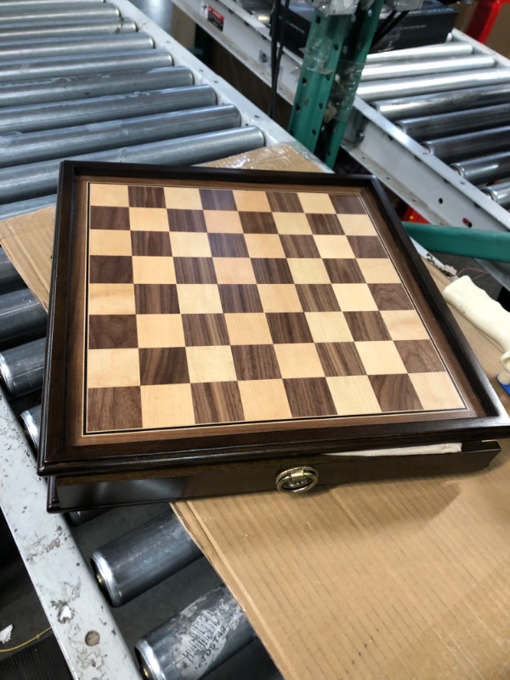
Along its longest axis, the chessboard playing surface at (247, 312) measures 320 millimeters.
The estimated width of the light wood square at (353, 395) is 39 millimeters.
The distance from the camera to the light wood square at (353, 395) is 674 millimeters.
